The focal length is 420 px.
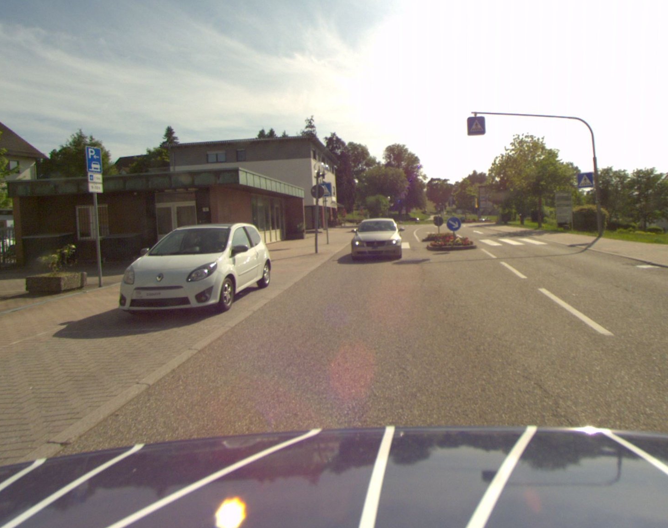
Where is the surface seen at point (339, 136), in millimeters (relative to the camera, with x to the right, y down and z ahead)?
(1529, -23264, 74989)

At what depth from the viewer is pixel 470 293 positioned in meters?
8.36

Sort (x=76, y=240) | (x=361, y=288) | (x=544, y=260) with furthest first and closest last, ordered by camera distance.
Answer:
(x=76, y=240), (x=544, y=260), (x=361, y=288)

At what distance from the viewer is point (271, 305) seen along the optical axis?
832 centimetres

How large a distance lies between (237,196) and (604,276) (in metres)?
15.9

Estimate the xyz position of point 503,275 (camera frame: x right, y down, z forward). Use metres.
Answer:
(4.38, 0.30, 10.28)

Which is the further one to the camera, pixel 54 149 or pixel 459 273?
pixel 54 149

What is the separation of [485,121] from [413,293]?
12.7 m

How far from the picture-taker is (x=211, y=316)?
6.93 meters

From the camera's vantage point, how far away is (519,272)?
34.7 ft

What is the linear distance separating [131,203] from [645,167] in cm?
5299

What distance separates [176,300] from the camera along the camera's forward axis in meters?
6.73

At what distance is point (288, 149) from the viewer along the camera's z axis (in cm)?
4024

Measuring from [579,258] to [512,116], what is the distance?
8.47 metres

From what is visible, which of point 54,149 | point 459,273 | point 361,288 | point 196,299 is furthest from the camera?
point 54,149

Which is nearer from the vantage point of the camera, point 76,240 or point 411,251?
point 411,251

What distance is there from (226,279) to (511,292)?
5408 millimetres

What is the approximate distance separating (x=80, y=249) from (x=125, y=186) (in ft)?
12.3

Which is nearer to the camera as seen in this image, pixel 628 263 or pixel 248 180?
pixel 628 263

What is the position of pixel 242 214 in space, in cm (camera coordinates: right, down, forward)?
(-424, -248, 2102)

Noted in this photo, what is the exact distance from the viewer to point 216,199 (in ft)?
59.3

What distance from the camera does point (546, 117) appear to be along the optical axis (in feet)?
59.0

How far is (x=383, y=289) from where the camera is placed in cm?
931
